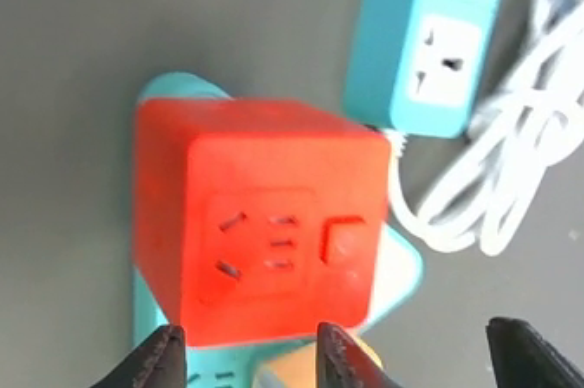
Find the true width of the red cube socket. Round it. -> 7 cm
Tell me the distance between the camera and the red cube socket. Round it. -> 17 cm
